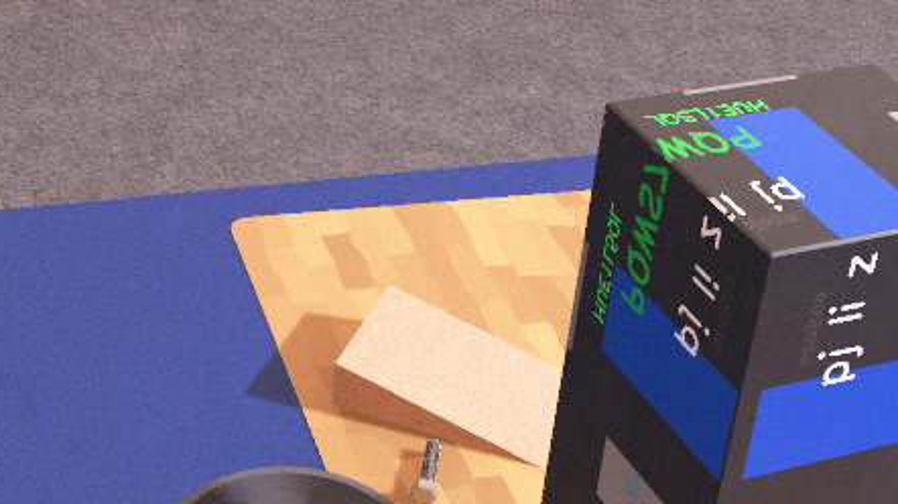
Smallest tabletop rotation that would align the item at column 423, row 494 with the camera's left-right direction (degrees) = 83
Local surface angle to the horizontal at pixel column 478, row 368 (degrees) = 13
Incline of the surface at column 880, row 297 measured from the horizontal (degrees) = 90
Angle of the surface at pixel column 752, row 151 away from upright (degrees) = 90
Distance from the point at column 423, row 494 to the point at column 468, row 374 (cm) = 6.4
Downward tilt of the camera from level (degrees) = 33
